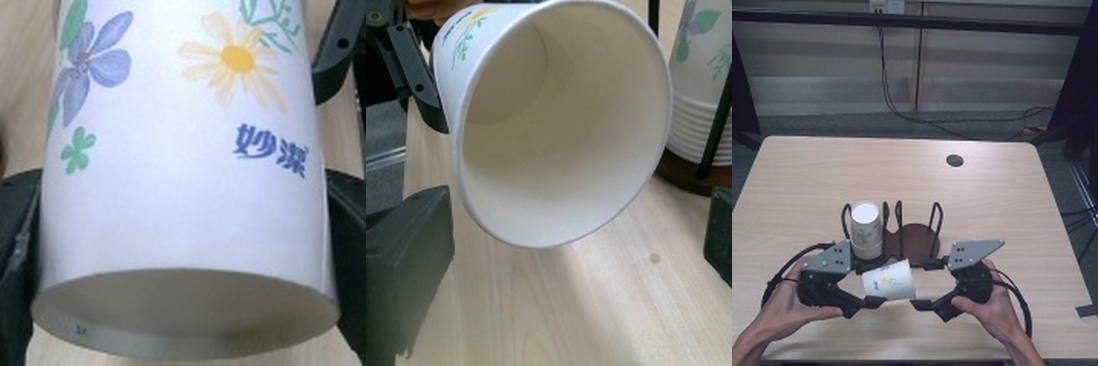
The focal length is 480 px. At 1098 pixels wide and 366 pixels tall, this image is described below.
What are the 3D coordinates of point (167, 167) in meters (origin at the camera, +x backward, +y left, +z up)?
(-0.069, 0.002, 0.002)

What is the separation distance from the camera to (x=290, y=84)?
82mm

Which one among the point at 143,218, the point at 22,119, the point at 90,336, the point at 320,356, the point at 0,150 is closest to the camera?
the point at 143,218

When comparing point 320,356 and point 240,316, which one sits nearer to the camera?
point 240,316

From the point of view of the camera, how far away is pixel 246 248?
0.067 meters

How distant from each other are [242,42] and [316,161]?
23 millimetres

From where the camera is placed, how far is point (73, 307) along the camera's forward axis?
0.259 ft

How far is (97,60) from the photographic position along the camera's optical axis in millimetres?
79

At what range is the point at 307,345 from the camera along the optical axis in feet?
0.656

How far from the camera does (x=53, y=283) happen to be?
0.232ft

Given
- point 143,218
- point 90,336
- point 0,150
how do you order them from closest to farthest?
1. point 143,218
2. point 90,336
3. point 0,150

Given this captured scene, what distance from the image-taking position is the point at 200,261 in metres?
0.065

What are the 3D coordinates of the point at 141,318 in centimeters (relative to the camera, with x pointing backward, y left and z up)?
(-8.3, 0.7, -2.4)

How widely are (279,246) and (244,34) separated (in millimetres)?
35

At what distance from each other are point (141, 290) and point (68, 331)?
0.080ft

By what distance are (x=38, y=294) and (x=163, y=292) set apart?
20 mm

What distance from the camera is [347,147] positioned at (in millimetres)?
278

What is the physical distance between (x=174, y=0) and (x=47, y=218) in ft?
0.137

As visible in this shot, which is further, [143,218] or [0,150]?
[0,150]

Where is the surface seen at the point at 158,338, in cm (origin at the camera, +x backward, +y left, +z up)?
(-9.2, 0.5, -3.0)

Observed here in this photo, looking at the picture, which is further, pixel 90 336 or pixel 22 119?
pixel 22 119

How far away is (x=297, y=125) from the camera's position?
80mm
